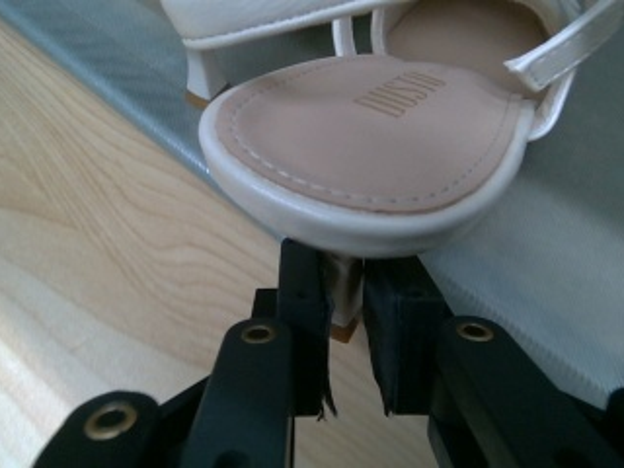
Along the viewing direction, how far away is pixel x=213, y=227?
A. 25.5 cm B. 16.4 cm C. 39.7 cm D. 10.5 cm
-> B
Determine the distance from pixel x=98, y=355 to pixel x=213, y=322.
A. 10.4 cm B. 4.0 cm C. 6.5 cm D. 16.7 cm
-> B
Depth estimate for pixel x=578, y=188, please.
A. 16.7 cm B. 26.6 cm C. 10.5 cm
-> A
Between pixel x=149, y=170 and pixel x=98, y=355, which is nearer the lens?
A. pixel x=149, y=170 B. pixel x=98, y=355
-> B
camera to pixel x=242, y=305 distance pls
A. 15.0 cm B. 31.2 cm
-> A
Say how far pixel x=242, y=305 is from pixel x=480, y=238.
A. 5.8 cm B. 2.4 cm C. 3.7 cm D. 9.0 cm
-> D
Guess how far pixel x=213, y=322 is from the lens.
A. 14.7 cm B. 9.4 cm C. 6.0 cm
-> A
Measure how far pixel x=213, y=227 and pixel x=149, y=170 are from each other.
A. 6.0 cm B. 4.0 cm
-> B
